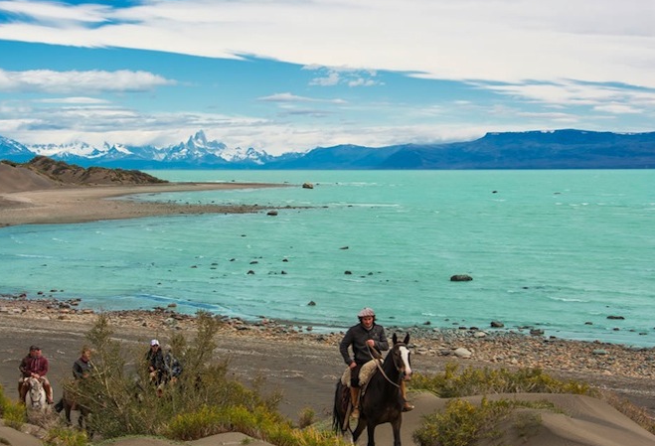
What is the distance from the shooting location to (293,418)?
19054 mm

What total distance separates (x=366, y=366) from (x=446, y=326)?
71.4ft

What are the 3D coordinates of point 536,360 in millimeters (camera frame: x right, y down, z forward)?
(7157, 4705, 27754)

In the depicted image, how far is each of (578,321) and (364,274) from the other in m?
17.0

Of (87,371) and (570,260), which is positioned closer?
(87,371)

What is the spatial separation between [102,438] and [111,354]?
1.34 meters

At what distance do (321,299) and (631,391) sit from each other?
2046 centimetres

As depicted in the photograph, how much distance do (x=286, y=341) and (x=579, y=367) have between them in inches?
419

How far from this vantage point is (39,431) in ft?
51.7

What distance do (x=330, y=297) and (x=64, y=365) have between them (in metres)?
19.5

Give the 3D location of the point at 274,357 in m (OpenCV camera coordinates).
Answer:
(-1.73, 4.42, 26.94)

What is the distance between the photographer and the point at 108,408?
12.9 metres

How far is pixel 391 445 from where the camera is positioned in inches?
625

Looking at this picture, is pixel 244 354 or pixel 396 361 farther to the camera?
pixel 244 354

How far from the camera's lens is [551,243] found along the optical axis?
2771 inches

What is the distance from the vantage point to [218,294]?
42.7 meters

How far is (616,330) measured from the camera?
112ft

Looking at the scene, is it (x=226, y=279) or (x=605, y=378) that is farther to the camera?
(x=226, y=279)

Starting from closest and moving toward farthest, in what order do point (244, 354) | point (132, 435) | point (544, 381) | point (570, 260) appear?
point (132, 435)
point (544, 381)
point (244, 354)
point (570, 260)

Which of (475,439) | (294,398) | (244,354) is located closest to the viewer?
(475,439)

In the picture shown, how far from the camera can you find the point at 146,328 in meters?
32.2

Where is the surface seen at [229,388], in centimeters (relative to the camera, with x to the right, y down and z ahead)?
(-178, 300, 1479)

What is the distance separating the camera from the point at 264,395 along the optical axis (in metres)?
19.5
